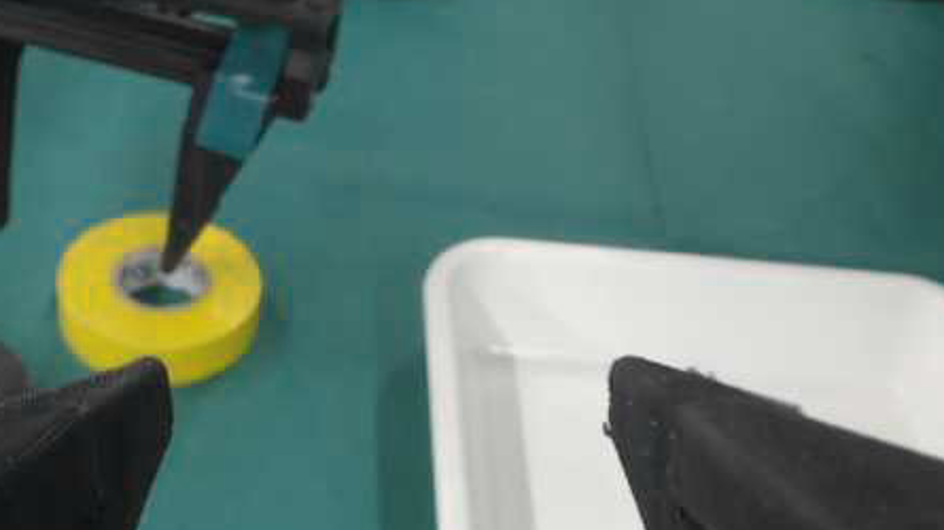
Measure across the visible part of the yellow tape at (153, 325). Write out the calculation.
Physical size ~ 7.0 cm
Edges: (55, 276), (257, 318)
Size in pixels = sqrt((257 - 55)**2 + (318 - 276)**2) = 206 px
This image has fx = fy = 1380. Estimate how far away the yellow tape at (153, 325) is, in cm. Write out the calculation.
Depth = focal length * physical size / size in pixels = 1380 * 7.0 / 206 = 46.9 cm
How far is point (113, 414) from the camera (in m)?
0.13
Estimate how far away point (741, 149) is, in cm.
65.0
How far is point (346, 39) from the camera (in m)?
0.66
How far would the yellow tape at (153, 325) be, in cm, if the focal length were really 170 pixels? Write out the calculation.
Depth = focal length * physical size / size in pixels = 170 * 7.0 / 206 = 5.8 cm
